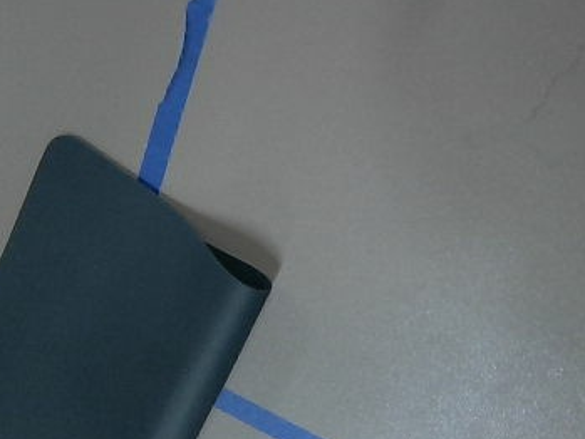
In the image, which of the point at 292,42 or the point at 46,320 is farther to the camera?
the point at 46,320

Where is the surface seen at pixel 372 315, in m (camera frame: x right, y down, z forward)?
(0.029, 0.035, 0.280)

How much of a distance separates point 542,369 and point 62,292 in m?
0.187

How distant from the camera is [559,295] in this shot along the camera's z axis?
254 mm

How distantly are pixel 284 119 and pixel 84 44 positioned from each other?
0.270ft

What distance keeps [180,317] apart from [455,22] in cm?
14.5

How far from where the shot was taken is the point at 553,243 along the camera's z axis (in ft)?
0.819

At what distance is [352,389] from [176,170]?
10.5 centimetres

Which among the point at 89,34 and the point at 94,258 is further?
the point at 94,258

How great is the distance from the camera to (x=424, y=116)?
0.252 metres

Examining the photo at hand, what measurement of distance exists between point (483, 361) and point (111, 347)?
5.64 inches

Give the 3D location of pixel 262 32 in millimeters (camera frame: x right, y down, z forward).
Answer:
(-10, -64, 264)

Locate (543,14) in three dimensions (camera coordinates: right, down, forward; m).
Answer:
(0.077, -0.063, 0.229)

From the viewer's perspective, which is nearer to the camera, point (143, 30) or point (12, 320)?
point (143, 30)

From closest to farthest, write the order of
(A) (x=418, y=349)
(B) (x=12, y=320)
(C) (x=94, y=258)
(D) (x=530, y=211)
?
(D) (x=530, y=211)
(A) (x=418, y=349)
(C) (x=94, y=258)
(B) (x=12, y=320)

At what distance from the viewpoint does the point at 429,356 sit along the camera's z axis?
27.7cm

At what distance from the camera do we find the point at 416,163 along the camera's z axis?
0.846ft

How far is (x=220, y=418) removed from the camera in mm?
315

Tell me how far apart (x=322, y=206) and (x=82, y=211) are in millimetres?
97

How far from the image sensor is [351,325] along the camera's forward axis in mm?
284

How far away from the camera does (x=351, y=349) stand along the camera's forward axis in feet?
0.943

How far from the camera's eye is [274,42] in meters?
0.263

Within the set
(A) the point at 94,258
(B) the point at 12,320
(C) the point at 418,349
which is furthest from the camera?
(B) the point at 12,320
